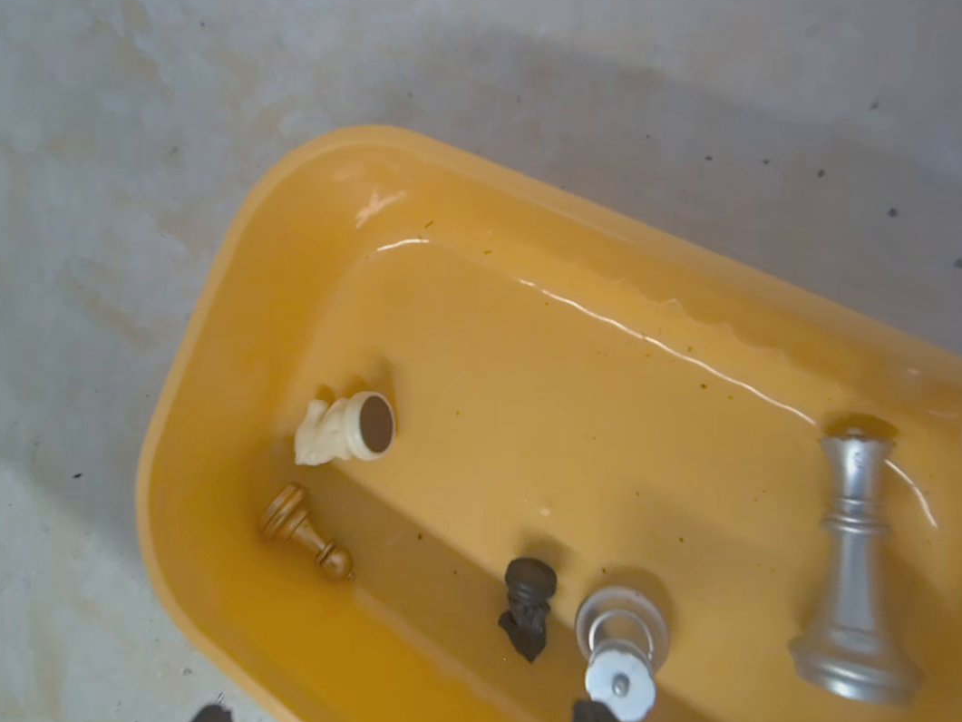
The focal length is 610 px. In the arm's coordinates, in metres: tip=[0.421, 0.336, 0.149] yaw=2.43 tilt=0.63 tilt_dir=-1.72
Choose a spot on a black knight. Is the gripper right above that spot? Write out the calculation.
Black knight: at (528, 606)
Going straight down, the gripper lands at: (542, 532)
Gap right in the image: about -0.002 m
Gap up in the image: about -0.022 m
Image right, in the arm's axes = (cos(yaw), sin(yaw)) = (cos(2.43), sin(2.43)) = (-0.757, 0.653)
Image up, in the arm's axes = (-sin(yaw), cos(yaw)) = (-0.653, -0.757)
Move = gap right * image right + gap up * image up = -0.002 * (-0.757, 0.653) + (-0.022) * (-0.653, -0.757) = (0.016, 0.015) m
New position = tip + move = (0.421, 0.336) + (0.016, 0.015) = (0.437, 0.351) m
Length of the move = sqrt(0.016^2 + 0.015^2) = 0.022 m
Lined up (within 0.02 m)? 0.022 >= 0.02, so no
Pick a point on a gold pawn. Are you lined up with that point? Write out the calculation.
Gold pawn: at (300, 529)
Going straight down, the gripper lands at: (542, 532)
Gap right in the image: about -0.092 m
Gap up in the image: about -0.004 m
Image right, in the arm's axes = (cos(yaw), sin(yaw)) = (cos(2.43), sin(2.43)) = (-0.757, 0.653)
Image up, in the arm's axes = (-sin(yaw), cos(yaw)) = (-0.653, -0.757)
Move = gap right * image right + gap up * image up = -0.092 * (-0.757, 0.653) + (-0.004) * (-0.653, -0.757) = (0.072, -0.057) m
New position = tip + move = (0.421, 0.336) + (0.072, -0.057) = (0.493, 0.279) m
Length of the move = sqrt(0.072^2 + (-0.057)^2) = 0.092 m
Lined up (within 0.02 m)? 0.092 >= 0.02, so no
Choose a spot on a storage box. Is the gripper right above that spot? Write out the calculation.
Storage box: at (485, 233)
Going straight down, the gripper lands at: (542, 532)
Gap right in the image: about -0.019 m
Gap up in the image: about 0.102 m
Image right, in the arm's axes = (cos(yaw), sin(yaw)) = (cos(2.43), sin(2.43)) = (-0.757, 0.653)
Image up, in the arm's axes = (-sin(yaw), cos(yaw)) = (-0.653, -0.757)
Move = gap right * image right + gap up * image up = -0.019 * (-0.757, 0.653) + 0.102 * (-0.653, -0.757) = (-0.052, -0.090) m
New position = tip + move = (0.421, 0.336) + (-0.052, -0.090) = (0.369, 0.246) m
Length of the move = sqrt((-0.052)^2 + (-0.090)^2) = 0.104 m
Lined up (within 0.02 m)? 0.104 >= 0.02, so no
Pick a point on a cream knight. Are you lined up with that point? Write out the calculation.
Cream knight: at (343, 430)
Going straight down, the gripper lands at: (542, 532)
Gap right in the image: about -0.069 m
Gap up in the image: about 0.033 m
Image right, in the arm's axes = (cos(yaw), sin(yaw)) = (cos(2.43), sin(2.43)) = (-0.757, 0.653)
Image up, in the arm's axes = (-sin(yaw), cos(yaw)) = (-0.653, -0.757)
Move = gap right * image right + gap up * image up = -0.069 * (-0.757, 0.653) + 0.033 * (-0.653, -0.757) = (0.031, -0.070) m
New position = tip + move = (0.421, 0.336) + (0.031, -0.070) = (0.452, 0.266) m
Length of the move = sqrt(0.031^2 + (-0.070)^2) = 0.077 m
Lined up (within 0.02 m)? 0.077 >= 0.02, so no
